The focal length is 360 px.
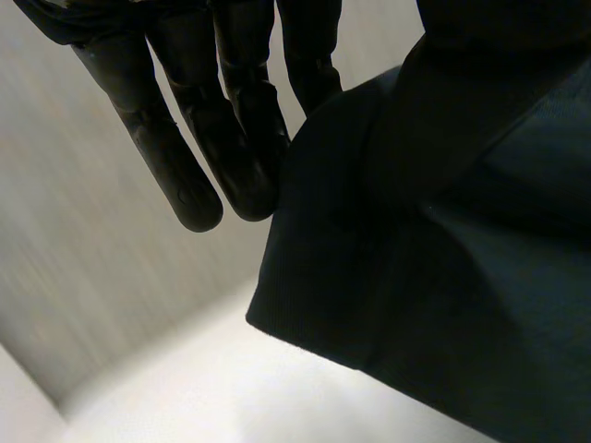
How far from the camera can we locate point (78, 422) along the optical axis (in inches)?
23.08

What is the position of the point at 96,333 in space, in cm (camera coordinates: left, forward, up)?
(35.0, 63.0, -19.1)

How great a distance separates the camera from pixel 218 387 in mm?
518

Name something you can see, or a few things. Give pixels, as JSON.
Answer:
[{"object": "garment", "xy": [442, 278]}]

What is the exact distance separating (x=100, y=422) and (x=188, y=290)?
24.2cm

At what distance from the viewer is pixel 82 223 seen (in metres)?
0.606

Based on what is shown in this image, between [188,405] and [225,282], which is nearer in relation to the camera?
[188,405]

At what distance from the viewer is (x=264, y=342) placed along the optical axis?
55.1 centimetres

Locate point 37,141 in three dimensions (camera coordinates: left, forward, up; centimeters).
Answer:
(41.4, 57.4, 13.3)

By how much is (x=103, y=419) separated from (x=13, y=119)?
1.610ft

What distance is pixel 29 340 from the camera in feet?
1.967

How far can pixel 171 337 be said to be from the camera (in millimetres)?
670

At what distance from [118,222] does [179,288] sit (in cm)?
15.7

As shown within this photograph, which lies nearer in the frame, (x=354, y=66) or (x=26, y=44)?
(x=26, y=44)

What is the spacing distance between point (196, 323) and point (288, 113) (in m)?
0.436

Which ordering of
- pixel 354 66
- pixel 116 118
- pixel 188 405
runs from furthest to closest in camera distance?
pixel 354 66, pixel 116 118, pixel 188 405

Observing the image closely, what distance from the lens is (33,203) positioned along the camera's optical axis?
58.1cm

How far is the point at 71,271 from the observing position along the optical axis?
1.996 ft
